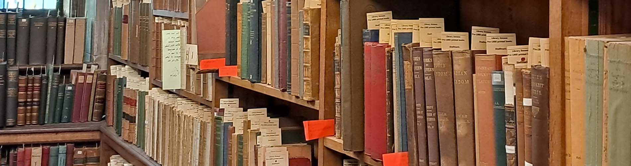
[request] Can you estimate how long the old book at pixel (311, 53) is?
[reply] 0.7 ft.
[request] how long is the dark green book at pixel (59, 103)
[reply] 0.6 ft.
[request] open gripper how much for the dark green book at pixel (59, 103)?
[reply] 0.1 ft.
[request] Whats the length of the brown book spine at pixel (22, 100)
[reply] 0.7 ft.
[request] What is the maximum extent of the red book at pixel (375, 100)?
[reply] 0.8 ft.
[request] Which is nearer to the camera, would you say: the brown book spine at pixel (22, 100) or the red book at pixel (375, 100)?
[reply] The red book.
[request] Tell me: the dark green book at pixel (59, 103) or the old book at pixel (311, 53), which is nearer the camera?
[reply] The old book.
